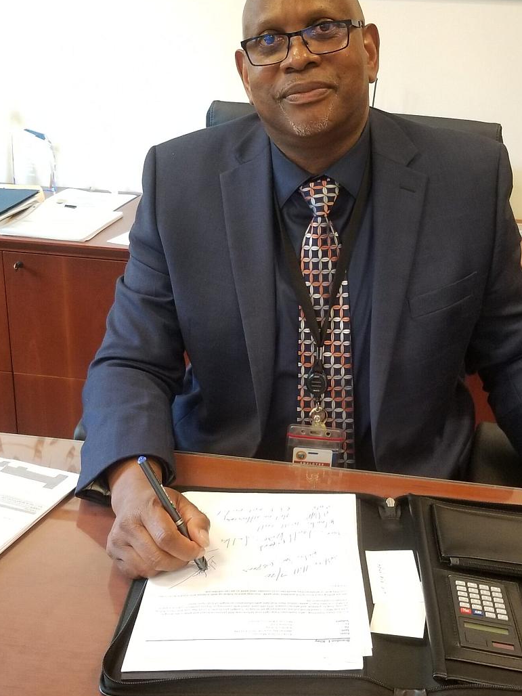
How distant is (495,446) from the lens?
4.39 ft

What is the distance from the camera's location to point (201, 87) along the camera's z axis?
2.58m

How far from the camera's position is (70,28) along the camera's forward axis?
2572 mm

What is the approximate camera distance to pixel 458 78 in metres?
2.39

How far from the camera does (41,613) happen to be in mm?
841

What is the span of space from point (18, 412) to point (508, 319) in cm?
181

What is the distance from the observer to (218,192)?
139 centimetres

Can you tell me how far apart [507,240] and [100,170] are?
1847mm

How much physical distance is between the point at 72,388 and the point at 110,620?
1.73m

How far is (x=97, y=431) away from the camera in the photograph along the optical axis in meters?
1.12

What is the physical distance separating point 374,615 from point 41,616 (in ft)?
1.24

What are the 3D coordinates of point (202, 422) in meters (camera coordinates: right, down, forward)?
(-0.12, 0.15, 1.45)

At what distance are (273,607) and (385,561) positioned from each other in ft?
0.52

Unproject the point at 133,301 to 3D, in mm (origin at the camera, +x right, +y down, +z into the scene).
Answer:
(-243, -89, 1382)

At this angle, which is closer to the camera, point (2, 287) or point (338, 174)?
point (338, 174)

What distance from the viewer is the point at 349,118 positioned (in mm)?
1321

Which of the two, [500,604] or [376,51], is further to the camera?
[376,51]

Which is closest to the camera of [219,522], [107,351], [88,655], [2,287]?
[88,655]

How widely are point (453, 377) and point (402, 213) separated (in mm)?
329

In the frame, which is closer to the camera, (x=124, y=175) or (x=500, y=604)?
(x=500, y=604)

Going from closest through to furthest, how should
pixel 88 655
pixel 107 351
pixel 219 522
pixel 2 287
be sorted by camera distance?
pixel 88 655, pixel 219 522, pixel 107 351, pixel 2 287

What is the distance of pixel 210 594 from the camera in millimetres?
845

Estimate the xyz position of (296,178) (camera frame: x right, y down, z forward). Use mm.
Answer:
(67, -323, 1366)
